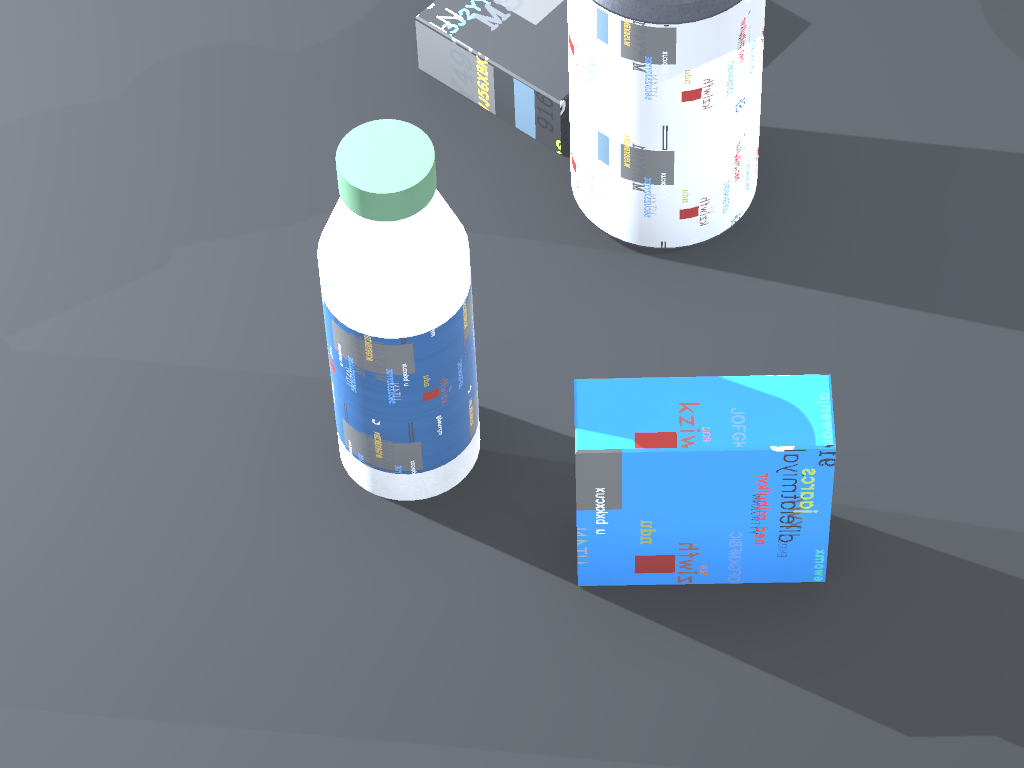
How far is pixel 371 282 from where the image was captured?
1.036 meters

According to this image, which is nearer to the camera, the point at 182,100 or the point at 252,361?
the point at 252,361

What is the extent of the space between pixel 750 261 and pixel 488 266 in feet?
0.301

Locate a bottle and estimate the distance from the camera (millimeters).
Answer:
(398, 318), 1044 millimeters

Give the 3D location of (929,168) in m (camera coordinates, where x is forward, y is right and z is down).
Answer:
(1.203, 0.149, -0.077)

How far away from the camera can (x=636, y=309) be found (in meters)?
1.168

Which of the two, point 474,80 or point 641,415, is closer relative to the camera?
point 641,415

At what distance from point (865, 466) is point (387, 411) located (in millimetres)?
164

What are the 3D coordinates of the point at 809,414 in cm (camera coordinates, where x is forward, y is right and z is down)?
(104.5, 9.2, 0.9)

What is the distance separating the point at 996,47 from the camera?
1.238 metres

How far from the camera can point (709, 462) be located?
1.043 m

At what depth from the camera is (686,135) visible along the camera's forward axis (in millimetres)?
1132

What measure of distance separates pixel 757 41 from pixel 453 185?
0.453 ft

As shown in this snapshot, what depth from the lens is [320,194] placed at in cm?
120.4

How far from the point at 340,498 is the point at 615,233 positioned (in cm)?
14.2

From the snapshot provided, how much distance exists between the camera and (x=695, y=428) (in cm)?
104.3

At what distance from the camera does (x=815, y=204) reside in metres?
1.195

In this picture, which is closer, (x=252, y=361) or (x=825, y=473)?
(x=825, y=473)
